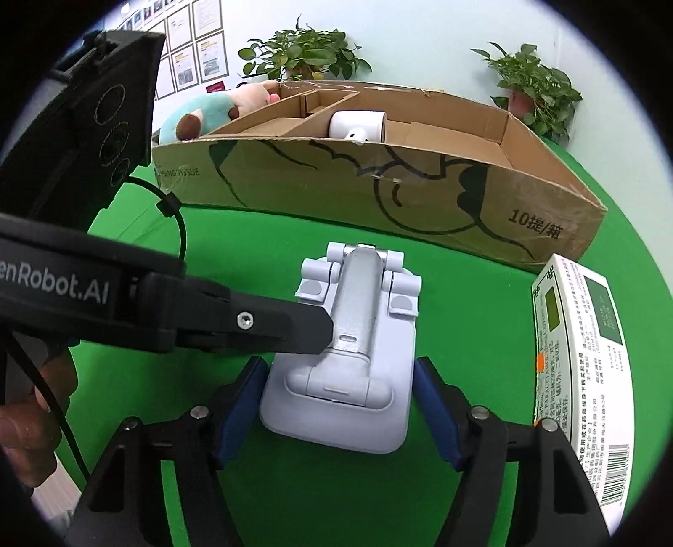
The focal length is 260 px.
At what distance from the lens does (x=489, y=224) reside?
0.151 meters

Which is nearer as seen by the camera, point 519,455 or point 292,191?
point 519,455

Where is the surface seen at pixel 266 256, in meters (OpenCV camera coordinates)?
(-0.051, -0.024, 0.178)

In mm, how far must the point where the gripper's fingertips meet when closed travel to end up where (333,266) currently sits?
50

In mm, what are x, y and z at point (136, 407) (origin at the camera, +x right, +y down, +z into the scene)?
(-121, 69, 108)

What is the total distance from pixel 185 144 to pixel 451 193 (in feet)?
0.693

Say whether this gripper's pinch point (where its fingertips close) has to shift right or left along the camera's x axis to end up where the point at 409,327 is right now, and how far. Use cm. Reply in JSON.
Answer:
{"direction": "right", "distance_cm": 3.4}

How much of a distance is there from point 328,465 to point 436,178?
0.547 feet

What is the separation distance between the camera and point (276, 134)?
0.196 m

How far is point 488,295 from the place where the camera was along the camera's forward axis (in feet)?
0.503

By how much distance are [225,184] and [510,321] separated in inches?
9.45

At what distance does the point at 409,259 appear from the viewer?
0.173 meters

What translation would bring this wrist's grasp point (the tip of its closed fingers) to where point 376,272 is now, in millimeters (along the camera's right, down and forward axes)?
(18, -46, 3)

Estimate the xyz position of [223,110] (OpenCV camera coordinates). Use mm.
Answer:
(-119, -186, 199)

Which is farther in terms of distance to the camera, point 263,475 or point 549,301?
point 549,301

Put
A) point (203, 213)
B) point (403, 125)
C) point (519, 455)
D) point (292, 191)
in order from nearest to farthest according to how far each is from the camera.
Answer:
point (519, 455) < point (292, 191) < point (203, 213) < point (403, 125)

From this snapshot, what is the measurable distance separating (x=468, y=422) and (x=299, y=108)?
394 millimetres

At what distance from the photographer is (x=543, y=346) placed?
0.118 meters

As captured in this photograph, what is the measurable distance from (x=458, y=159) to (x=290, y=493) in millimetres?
194

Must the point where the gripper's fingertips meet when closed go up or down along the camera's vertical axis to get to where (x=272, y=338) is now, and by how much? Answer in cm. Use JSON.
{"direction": "up", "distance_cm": 2.0}

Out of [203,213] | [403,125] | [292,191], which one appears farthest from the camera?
[403,125]

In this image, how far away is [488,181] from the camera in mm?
130

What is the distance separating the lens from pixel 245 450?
0.101 m

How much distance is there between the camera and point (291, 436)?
0.095 m

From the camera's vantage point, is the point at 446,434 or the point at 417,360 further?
the point at 417,360

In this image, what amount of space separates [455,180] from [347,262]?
85mm

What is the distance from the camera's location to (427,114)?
36.2 cm
